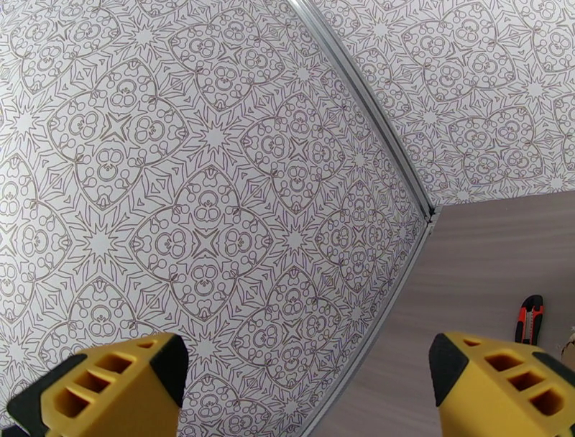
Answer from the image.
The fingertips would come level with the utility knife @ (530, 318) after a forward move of 6 inches.
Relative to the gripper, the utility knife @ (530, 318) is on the right.
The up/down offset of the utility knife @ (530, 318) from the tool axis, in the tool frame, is 8 inches down.
